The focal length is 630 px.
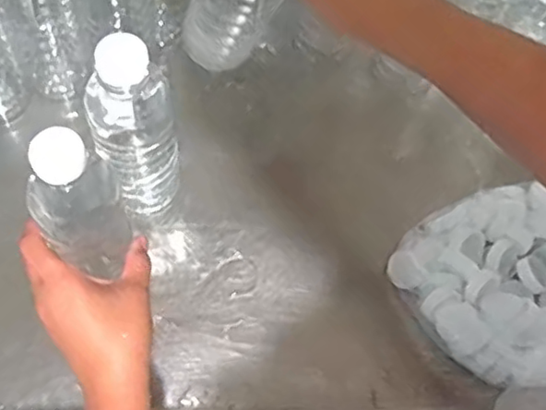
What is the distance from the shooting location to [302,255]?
21.94 inches

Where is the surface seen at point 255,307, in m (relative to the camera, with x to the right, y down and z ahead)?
(-0.016, 0.086, 0.523)

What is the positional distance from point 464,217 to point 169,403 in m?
0.288

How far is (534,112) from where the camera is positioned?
1.240ft

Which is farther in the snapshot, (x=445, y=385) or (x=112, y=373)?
(x=445, y=385)

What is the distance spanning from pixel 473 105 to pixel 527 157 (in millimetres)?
43

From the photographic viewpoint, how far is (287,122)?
652 millimetres

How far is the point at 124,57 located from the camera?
36.7 cm

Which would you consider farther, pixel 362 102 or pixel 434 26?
pixel 362 102

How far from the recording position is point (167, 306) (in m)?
0.514

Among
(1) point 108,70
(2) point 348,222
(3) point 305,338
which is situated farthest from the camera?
(2) point 348,222

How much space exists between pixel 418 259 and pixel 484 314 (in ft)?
0.217

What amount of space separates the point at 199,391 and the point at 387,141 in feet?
1.100

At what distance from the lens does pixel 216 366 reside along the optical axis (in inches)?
19.60

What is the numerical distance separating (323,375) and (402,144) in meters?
0.278

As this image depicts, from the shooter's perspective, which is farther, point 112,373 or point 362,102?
point 362,102

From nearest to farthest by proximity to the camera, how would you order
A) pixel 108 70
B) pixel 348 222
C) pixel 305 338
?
pixel 108 70 < pixel 305 338 < pixel 348 222

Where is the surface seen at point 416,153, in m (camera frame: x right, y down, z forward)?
(0.143, -0.051, 0.677)

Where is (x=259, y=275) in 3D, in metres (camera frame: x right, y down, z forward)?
(-0.013, 0.061, 0.535)

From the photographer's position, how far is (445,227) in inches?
21.63

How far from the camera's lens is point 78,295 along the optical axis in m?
0.396

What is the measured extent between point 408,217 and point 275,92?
7.18 inches

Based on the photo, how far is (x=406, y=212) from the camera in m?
0.653
